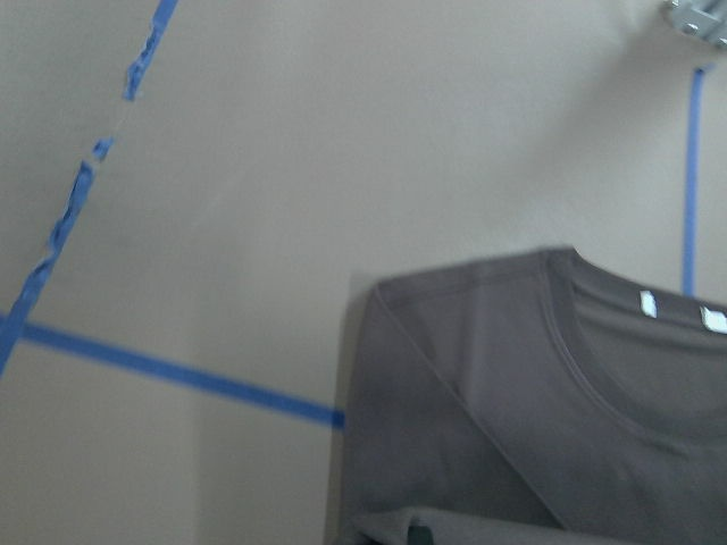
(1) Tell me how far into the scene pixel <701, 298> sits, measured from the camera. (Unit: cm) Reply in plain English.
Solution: Pixel <701, 298> lies at roughly 37.6 centimetres from the camera.
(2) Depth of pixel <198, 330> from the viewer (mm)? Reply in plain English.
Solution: The range from the camera to pixel <198, 330> is 292 millimetres.
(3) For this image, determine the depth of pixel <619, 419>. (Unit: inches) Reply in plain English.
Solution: The z-distance from the camera to pixel <619, 419> is 13.1 inches.
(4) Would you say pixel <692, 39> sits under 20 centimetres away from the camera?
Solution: nope
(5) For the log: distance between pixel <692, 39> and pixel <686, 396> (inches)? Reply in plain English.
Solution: Straight-line distance, pixel <692, 39> to pixel <686, 396>: 12.0 inches.
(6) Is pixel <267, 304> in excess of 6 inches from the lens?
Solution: yep
